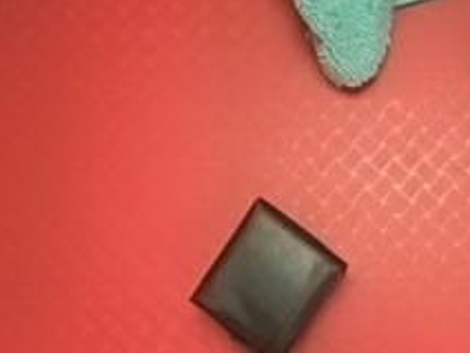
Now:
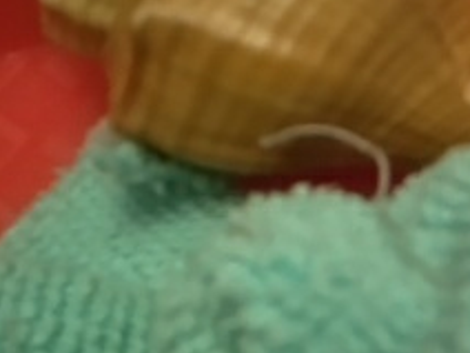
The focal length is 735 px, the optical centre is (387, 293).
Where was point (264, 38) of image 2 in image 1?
out of view
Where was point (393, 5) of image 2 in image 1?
out of view
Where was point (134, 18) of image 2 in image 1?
out of view
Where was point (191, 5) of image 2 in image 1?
out of view
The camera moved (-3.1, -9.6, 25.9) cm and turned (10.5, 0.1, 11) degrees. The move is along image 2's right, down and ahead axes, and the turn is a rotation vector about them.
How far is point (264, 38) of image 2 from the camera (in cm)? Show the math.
Same point in image 1: out of view, so can't triangulate
Depth by eye ≈ 5.7 cm
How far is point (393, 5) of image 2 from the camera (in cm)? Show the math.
Same point in image 1: out of view, so can't triangulate
Depth by eye ≈ 6.0 cm
